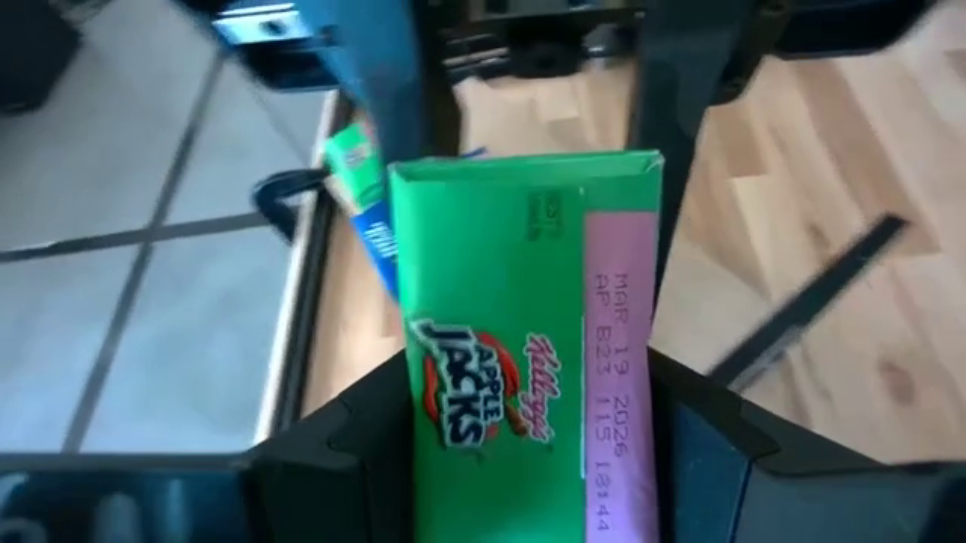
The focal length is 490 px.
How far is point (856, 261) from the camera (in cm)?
21.8
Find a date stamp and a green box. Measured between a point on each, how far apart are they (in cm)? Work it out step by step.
Date stamp: at (618, 376), depth ~ 7.6 cm
Green box: at (527, 332), depth ~ 7.6 cm
Offset in the image plane ~ 1.6 cm
Depth offset = 7.6 - 7.6 = 0.0 cm
Total distance = sqrt(offset in the image plane**2 + depth offset**2) = sqrt(1.6**2 + 0.0**2) = 1.6 cm
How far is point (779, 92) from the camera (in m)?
0.50
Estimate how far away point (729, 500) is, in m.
0.06
